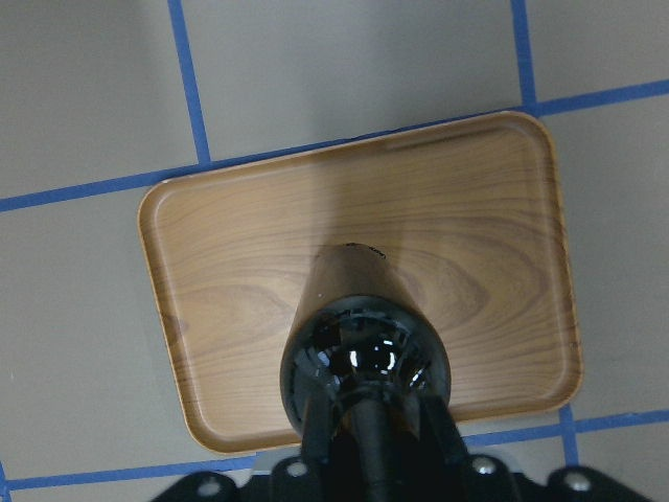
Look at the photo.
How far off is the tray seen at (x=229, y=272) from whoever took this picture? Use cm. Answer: around 37.8 cm
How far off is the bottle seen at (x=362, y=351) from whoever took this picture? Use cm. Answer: around 18.2 cm
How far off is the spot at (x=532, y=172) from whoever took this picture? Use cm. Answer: around 34.8 cm
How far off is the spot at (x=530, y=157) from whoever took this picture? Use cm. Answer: around 34.7 cm
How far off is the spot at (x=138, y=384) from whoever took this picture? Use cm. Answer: around 40.1 cm
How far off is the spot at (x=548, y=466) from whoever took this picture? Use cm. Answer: around 38.2 cm
